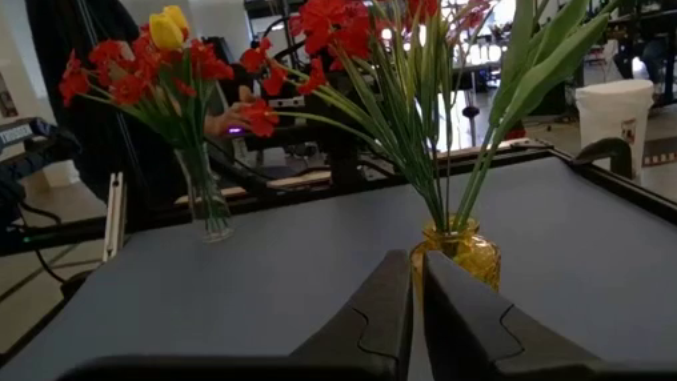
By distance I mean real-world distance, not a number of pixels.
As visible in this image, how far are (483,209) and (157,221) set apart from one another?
1.765ft

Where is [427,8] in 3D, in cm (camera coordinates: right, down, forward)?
(7.2, -14.7, 34.4)

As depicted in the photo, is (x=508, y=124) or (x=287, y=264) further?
(x=287, y=264)

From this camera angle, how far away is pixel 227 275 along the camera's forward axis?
54.3 centimetres

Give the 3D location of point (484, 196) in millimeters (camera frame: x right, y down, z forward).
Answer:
(218, 9, 627)

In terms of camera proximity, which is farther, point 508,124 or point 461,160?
point 461,160

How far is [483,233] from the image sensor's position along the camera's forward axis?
0.519 meters

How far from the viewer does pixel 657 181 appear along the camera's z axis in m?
2.505

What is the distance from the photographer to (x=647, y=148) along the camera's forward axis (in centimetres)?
305.8

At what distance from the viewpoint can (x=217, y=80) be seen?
24.00 inches

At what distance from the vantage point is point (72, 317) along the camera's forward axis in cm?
51.6

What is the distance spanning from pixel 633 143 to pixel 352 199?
2708 mm

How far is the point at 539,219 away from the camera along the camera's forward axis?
0.529 meters

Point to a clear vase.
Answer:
[207,199]

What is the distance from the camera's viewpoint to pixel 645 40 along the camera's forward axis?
3916 mm

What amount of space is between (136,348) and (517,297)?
1.202 feet

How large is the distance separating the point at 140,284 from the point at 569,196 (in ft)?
1.897

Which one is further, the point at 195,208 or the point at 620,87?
the point at 620,87
